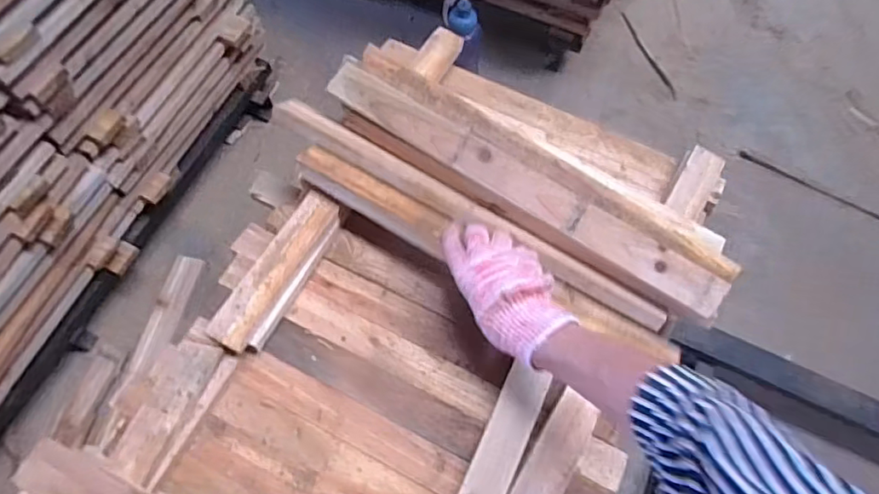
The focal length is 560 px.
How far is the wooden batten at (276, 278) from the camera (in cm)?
66.2
